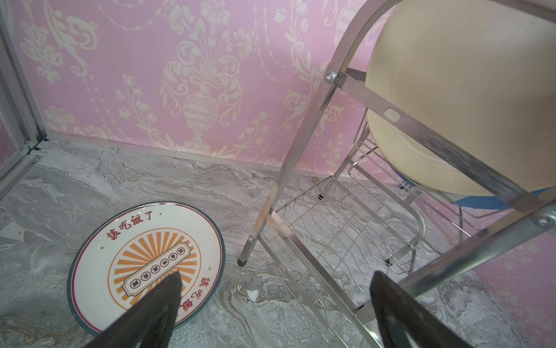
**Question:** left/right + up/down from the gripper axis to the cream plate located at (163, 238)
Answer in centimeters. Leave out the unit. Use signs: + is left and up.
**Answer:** (19.6, -16.3)

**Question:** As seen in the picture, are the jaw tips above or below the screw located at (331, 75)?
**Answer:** below

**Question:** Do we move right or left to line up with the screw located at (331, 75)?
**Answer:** right

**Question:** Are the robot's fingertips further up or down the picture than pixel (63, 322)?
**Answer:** up

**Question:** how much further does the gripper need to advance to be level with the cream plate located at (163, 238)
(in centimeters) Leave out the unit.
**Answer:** 19.1

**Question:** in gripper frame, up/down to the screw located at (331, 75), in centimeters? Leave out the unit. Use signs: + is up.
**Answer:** 8.1

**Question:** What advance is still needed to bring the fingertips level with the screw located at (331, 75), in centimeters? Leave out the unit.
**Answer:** 12.4

